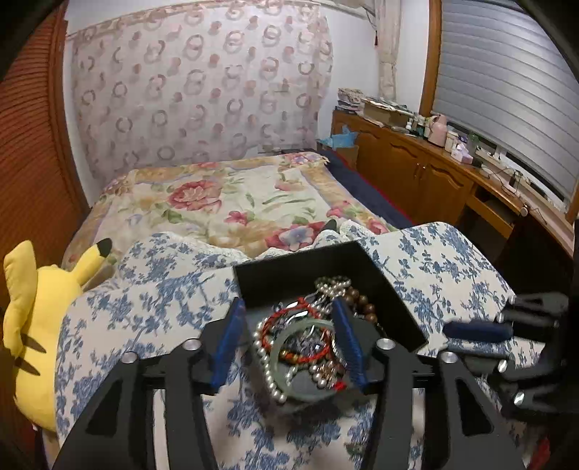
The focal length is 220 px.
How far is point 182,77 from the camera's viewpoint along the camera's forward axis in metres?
1.23

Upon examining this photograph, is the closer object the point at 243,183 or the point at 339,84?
the point at 243,183

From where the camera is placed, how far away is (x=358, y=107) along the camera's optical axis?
65.24 inches

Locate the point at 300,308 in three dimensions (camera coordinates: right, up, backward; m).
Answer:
(0.010, -0.058, -0.199)

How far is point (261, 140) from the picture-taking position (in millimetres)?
1870

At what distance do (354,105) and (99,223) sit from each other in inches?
82.39

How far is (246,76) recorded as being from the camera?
142.5 cm

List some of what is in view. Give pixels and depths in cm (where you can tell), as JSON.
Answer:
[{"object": "green bangle", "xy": [286, 347]}, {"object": "black jewelry box", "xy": [290, 278], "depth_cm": 21.5}]

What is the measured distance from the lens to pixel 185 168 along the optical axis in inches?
44.20

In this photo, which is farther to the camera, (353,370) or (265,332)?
(265,332)

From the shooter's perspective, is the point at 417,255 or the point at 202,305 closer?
the point at 202,305

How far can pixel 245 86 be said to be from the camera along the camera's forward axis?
4.864 feet

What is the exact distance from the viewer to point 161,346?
0.18m

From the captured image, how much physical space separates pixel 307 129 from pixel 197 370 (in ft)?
7.17

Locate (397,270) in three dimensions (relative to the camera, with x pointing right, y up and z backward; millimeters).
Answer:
(145, -33, -272)

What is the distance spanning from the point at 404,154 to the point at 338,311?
1.59m

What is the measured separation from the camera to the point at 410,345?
0.16 metres

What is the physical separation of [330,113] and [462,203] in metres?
1.54
